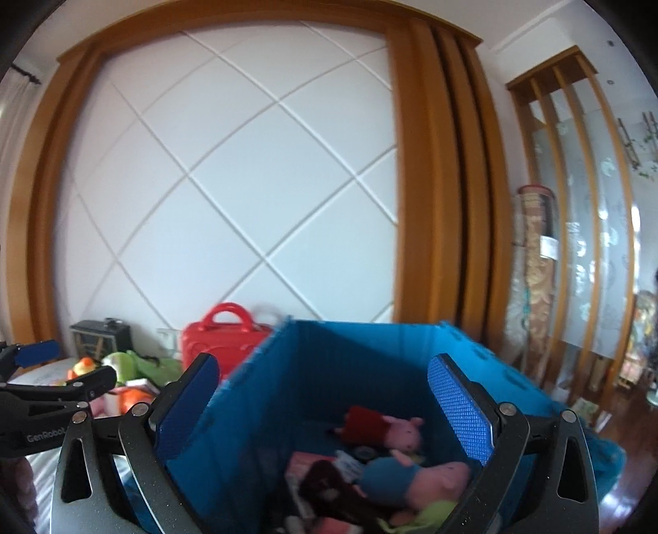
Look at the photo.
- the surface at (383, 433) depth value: 47.8cm.
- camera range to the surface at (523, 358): 79.9cm.
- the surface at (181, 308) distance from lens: 77.8cm.
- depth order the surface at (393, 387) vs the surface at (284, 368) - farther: The surface at (393, 387).
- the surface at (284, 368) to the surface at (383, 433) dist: 26.7cm.
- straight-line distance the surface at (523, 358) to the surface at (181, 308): 136.6cm.
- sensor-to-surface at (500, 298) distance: 79.5cm.
